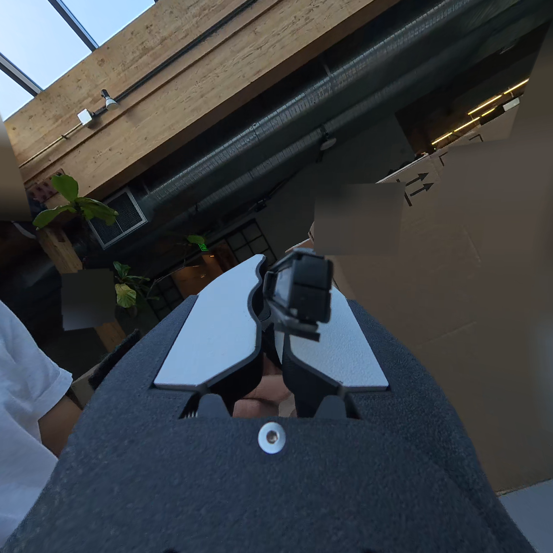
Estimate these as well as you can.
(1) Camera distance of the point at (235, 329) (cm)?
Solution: 7.9 cm
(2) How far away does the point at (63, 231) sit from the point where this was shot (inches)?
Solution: 113.2 in
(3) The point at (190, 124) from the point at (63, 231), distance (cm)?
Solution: 206.7 cm
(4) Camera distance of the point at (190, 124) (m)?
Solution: 2.421 m
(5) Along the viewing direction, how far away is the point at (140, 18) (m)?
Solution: 2.348 m
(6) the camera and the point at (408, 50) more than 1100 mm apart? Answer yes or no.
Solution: yes
